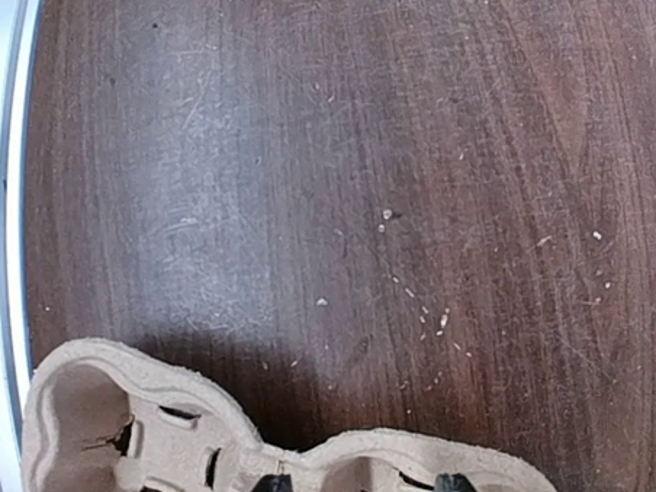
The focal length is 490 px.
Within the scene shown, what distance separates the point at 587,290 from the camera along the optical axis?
185mm

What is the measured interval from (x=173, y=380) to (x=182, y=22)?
0.17 meters

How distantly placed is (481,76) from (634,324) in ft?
0.42

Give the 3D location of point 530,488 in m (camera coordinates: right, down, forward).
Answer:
(0.066, 0.081, 0.140)

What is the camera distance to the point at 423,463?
0.15 m

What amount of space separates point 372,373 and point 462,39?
0.15m

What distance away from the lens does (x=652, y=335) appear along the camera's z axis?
7.03 inches

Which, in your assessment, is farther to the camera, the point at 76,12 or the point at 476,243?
the point at 76,12

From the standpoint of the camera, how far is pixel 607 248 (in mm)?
185

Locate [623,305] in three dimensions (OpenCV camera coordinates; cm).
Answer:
(12.5, 2.6, 18.2)

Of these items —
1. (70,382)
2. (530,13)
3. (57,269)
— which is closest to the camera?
(70,382)

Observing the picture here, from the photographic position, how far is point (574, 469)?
178mm

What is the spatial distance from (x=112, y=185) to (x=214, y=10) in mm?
98

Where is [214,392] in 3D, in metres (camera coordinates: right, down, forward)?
(-0.039, 0.049, 0.159)

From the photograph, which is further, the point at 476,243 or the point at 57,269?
the point at 57,269

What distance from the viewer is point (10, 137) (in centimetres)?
23.1

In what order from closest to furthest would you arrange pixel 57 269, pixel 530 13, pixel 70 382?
1. pixel 70 382
2. pixel 530 13
3. pixel 57 269

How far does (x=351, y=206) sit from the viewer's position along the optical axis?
0.20 meters

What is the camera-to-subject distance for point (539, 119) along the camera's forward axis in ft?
0.64

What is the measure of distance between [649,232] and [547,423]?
0.09 m

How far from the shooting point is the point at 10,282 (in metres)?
0.22

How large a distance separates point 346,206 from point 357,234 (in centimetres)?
1.2
